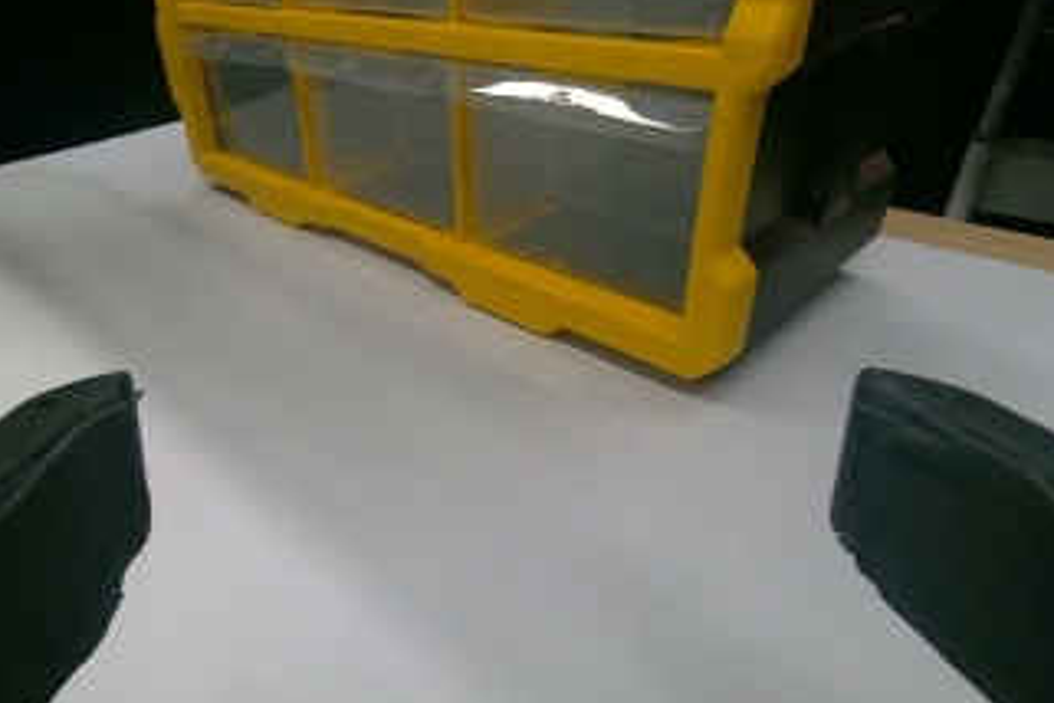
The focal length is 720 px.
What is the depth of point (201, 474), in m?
0.245
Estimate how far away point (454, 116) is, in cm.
30.7
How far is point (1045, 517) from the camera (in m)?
0.061
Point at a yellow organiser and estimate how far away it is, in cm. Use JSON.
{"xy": [582, 126], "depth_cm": 25.2}
